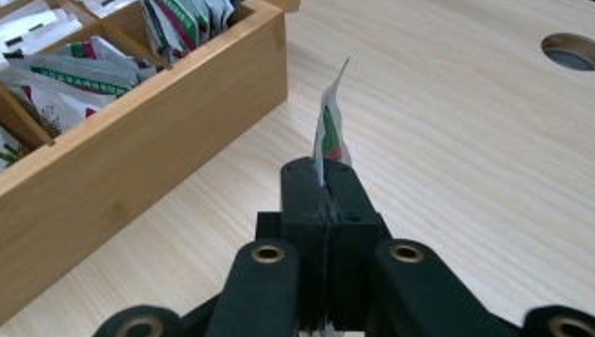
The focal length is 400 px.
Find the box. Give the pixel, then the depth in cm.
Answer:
(119, 153), 20.1 cm

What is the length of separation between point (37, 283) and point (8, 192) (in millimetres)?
67

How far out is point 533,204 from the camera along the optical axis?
9.70 inches

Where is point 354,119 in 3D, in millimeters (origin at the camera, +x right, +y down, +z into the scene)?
(41, -36, 289)

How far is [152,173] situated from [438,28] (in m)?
0.277

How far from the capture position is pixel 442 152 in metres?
0.271

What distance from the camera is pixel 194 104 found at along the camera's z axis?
0.738ft

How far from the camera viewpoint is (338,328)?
0.273ft

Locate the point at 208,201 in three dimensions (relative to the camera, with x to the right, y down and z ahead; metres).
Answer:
(-0.056, 0.021, 0.247)

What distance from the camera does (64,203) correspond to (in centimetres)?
19.0

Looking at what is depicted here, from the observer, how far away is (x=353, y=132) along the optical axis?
28.2 cm

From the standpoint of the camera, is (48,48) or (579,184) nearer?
(48,48)

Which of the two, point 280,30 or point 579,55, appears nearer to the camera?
point 280,30

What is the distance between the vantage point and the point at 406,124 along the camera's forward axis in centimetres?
28.6

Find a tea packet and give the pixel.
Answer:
[331,137]

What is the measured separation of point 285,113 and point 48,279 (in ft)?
0.598

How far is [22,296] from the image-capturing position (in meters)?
0.201

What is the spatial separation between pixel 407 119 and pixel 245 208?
0.440 ft

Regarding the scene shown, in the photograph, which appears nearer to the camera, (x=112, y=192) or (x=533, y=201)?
(x=112, y=192)
